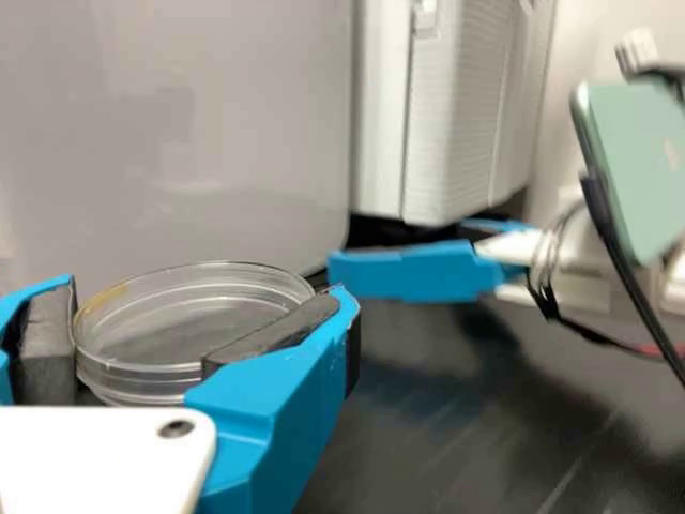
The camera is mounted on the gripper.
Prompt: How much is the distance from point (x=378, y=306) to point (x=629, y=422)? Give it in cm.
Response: 17.7

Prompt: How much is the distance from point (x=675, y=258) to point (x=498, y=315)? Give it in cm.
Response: 13.2

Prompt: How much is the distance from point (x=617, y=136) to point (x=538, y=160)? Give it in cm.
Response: 57.9

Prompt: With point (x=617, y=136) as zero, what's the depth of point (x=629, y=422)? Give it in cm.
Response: 6.3

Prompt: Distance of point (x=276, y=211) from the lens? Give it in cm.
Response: 38.3

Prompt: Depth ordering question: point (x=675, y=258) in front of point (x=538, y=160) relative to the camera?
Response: yes

